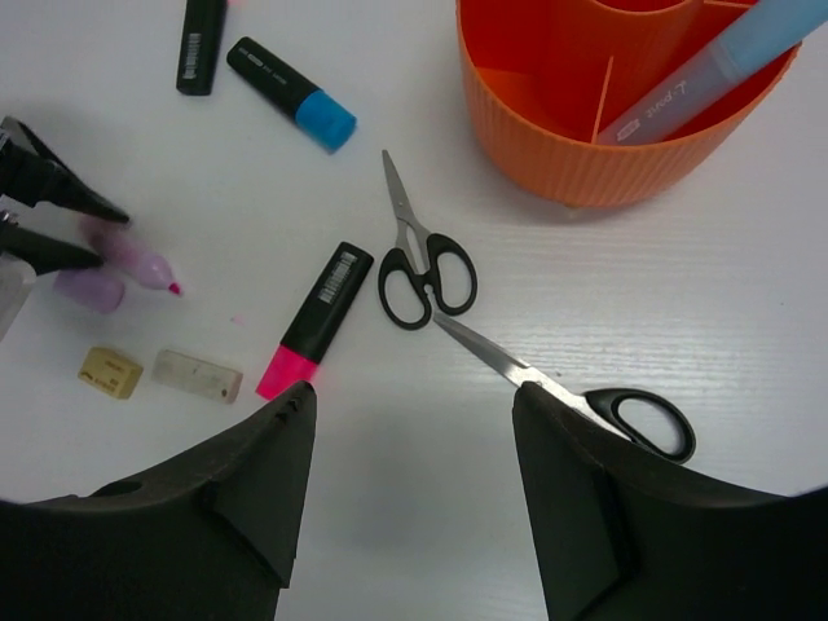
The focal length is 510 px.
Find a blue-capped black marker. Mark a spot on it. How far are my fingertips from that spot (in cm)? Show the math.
Where the fingertips would meet: pixel (413, 394), depth: about 14.9 cm
Blue-capped black marker: pixel (324, 119), depth: about 31.7 cm
Ahead = object depth - fingertip depth = 31.7 - 14.9 = 16.8 cm
Right of the fingertips: about -5.8 cm
Down from the fingertips: about -14.5 cm
Total distance = sqrt(ahead^2 + right^2 + down^2) = sqrt(16.8^2 + (-5.8)^2 + (-14.5)^2) = 22.9 cm
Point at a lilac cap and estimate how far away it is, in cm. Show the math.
Pixel: (96, 290)
Opposite edges: (82, 305), (97, 269)
Apparent span = sqrt((97 - 82)^2 + (305 - 269)^2) = 39 px
Physical span: about 2.5 cm
Distance from the camera = focal length * physical span / apparent span = 510 * 2.5 / 39 = 32.7 cm
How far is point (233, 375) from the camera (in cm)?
30.7
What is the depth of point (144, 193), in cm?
34.4
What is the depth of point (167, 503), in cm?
6.4
